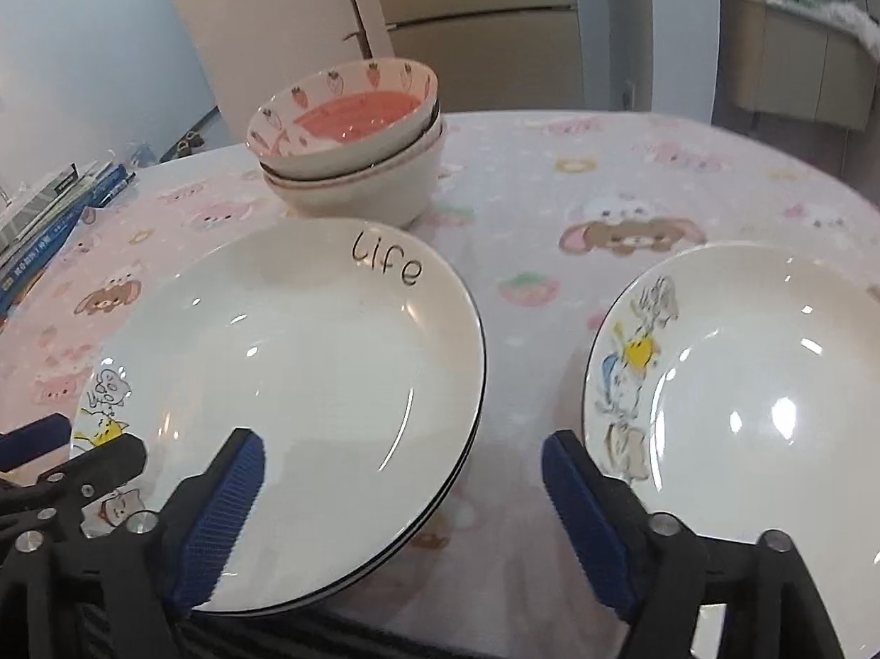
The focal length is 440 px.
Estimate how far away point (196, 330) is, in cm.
23.1
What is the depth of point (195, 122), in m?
3.088
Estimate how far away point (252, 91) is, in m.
1.613
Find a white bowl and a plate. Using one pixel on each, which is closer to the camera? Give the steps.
White bowl: at (394, 190), depth ≈ 23.5 cm
Plate: at (756, 395), depth ≈ 15.0 cm
Comparison: 15.0 < 23.5
Closer to the camera: plate
